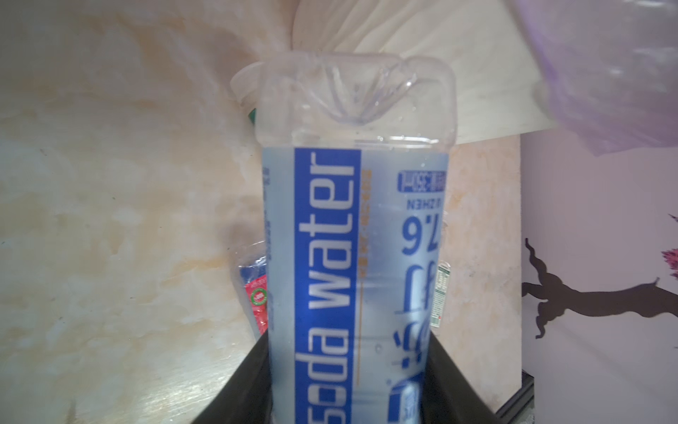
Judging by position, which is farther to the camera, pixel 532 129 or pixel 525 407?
pixel 525 407

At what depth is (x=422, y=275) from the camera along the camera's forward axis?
62 millimetres

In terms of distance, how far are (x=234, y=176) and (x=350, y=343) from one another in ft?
0.663

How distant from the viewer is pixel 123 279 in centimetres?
18.1

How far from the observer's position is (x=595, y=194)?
57.4 centimetres

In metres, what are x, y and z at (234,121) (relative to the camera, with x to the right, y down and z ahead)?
(-0.104, -0.073, 0.227)

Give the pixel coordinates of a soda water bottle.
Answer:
(354, 257)

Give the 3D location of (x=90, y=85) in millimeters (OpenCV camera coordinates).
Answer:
(-186, -80, 174)

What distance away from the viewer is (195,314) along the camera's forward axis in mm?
205

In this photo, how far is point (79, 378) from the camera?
0.547 feet

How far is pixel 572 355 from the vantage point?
595 millimetres

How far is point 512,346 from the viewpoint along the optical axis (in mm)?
586

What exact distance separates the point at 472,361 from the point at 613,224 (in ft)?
1.483

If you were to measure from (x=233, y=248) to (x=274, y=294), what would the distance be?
18.0cm

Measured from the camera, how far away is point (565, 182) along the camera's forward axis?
24.25 inches

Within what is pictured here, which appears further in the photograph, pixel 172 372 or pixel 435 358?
pixel 172 372

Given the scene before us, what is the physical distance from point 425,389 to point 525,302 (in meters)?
0.812

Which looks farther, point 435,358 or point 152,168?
point 152,168
